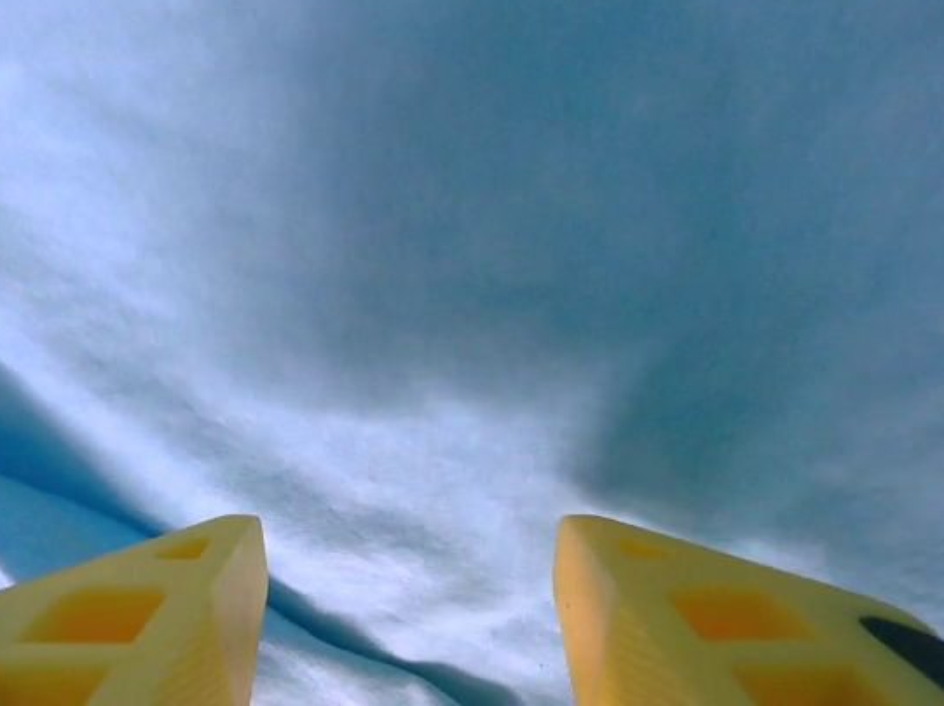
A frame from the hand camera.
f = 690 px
Operator: Fingertips: closer than 20 millimetres to the blue fabric at x=409, y=217?
Robot: No
